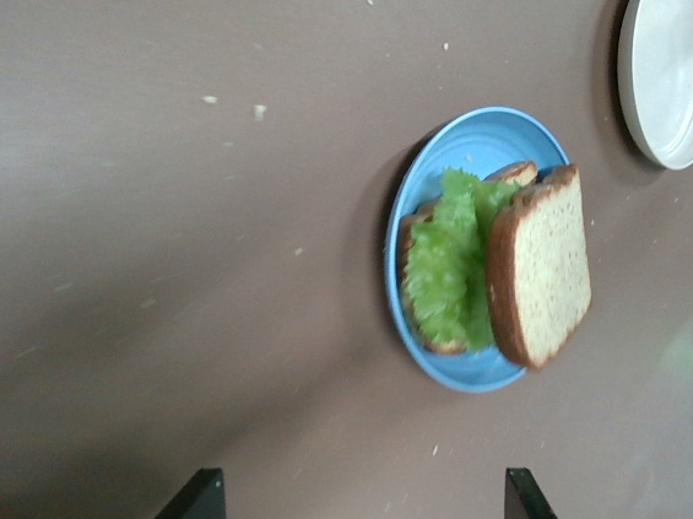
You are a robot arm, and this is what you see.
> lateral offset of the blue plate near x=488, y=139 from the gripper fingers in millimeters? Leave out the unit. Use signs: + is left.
-76
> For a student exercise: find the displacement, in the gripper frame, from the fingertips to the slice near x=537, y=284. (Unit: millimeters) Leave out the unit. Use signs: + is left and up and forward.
(-94, 60, 122)
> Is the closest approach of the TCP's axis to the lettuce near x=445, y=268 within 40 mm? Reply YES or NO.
NO
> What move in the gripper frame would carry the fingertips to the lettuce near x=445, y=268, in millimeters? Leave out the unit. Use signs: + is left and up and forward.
(-41, 69, 137)
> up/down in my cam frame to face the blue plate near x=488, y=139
up
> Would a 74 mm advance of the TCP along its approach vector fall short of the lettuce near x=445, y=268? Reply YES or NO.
YES
